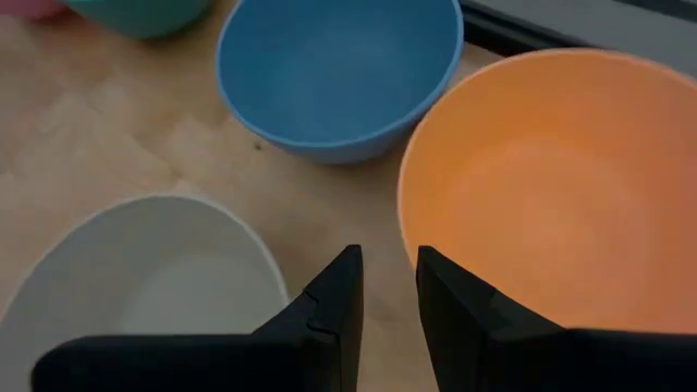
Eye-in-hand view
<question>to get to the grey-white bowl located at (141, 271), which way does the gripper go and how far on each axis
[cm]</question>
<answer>14.7 cm to the left; 7.0 cm down; 10.2 cm forward</answer>
